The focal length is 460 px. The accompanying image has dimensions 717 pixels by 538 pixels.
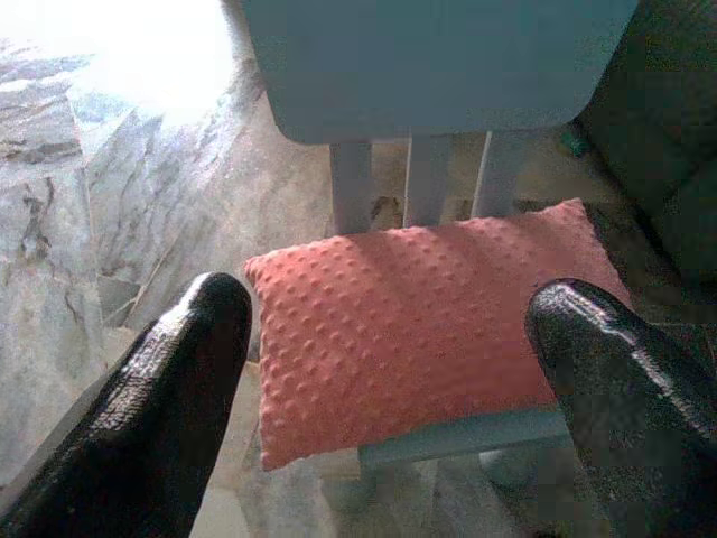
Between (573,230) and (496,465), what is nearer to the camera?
(573,230)

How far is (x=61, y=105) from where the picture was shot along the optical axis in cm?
126.4

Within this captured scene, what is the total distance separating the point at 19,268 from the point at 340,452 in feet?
2.911

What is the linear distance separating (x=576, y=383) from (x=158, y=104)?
1404 millimetres

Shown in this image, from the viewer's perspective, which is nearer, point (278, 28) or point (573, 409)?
point (573, 409)

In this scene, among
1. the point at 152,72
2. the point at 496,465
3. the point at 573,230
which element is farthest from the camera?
the point at 152,72

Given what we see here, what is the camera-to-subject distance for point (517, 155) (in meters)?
0.541

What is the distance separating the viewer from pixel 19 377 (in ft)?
2.758

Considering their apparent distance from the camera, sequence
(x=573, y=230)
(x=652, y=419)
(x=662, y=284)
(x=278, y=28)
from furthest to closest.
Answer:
(x=662, y=284) → (x=573, y=230) → (x=278, y=28) → (x=652, y=419)

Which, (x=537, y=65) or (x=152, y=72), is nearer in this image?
(x=537, y=65)

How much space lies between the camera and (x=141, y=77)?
1.330 metres

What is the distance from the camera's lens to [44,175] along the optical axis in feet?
3.669

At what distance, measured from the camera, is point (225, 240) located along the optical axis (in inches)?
39.66

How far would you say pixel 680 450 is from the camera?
0.062m

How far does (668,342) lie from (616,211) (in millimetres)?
1130

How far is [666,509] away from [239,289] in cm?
7.9

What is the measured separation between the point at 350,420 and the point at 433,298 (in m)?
0.149

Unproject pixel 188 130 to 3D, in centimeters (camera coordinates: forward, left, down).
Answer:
(120.6, 45.6, -36.4)

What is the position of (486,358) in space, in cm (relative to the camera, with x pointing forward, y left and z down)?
(45.5, -12.3, 8.8)

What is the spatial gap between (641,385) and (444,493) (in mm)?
753

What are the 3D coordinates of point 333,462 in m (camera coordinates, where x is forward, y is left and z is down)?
(0.463, 0.029, 0.195)

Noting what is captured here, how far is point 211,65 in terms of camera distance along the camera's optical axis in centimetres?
136.2

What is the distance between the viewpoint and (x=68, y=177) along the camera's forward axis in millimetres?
1115
